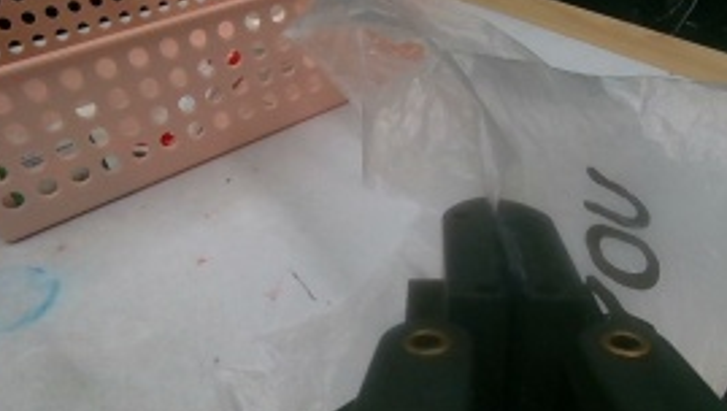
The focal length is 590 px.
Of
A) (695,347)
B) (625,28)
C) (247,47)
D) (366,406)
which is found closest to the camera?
(366,406)

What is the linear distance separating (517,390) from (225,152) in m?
0.296

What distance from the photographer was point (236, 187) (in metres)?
0.324

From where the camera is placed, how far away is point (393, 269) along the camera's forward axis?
259 millimetres

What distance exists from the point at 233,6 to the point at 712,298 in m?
0.259

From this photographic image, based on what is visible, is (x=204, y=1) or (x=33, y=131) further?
(x=204, y=1)

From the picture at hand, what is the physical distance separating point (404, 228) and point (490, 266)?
0.635 ft

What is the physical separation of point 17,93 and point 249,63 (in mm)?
106

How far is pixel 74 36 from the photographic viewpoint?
1.518 feet

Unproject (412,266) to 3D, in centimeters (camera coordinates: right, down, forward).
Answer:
(2.2, 2.7, 25.9)

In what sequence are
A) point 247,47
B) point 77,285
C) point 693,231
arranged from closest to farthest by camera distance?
point 693,231 → point 77,285 → point 247,47

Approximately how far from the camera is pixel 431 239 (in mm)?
271

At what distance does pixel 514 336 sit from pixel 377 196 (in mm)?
227

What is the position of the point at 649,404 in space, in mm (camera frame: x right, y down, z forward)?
(30, 21, 57)

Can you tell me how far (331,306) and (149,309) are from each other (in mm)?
78

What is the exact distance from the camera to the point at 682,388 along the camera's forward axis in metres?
0.058

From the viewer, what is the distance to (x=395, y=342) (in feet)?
0.236

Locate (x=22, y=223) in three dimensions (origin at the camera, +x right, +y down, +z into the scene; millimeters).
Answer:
(-160, 9, 304)

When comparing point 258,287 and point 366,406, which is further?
point 258,287

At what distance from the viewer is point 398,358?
6.9 centimetres

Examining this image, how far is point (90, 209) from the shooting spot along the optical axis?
322 millimetres

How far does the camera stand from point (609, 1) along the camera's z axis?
1694 mm
